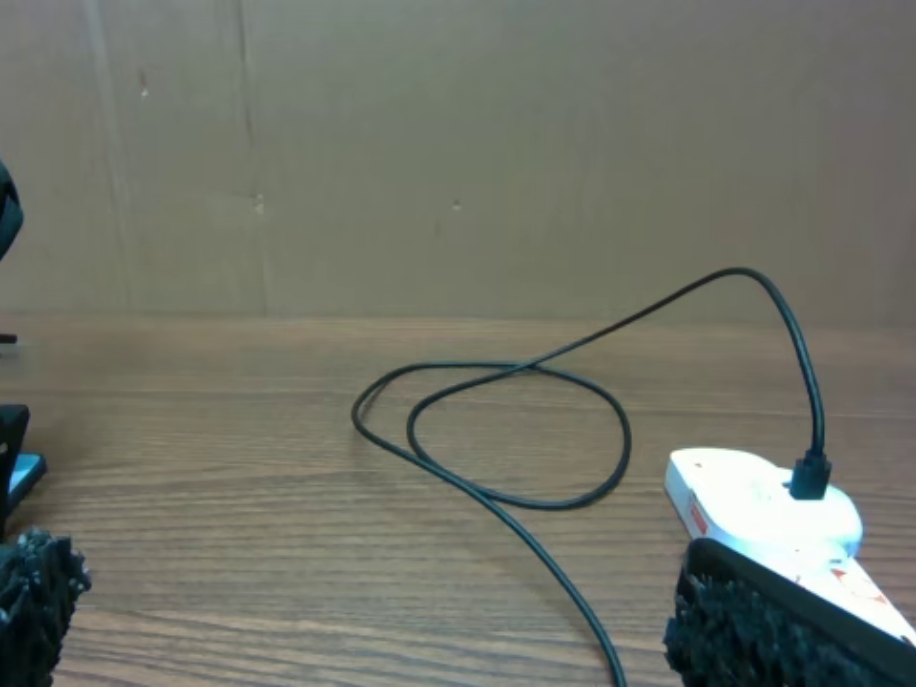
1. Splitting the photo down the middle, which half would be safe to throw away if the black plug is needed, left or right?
left
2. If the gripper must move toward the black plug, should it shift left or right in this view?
right
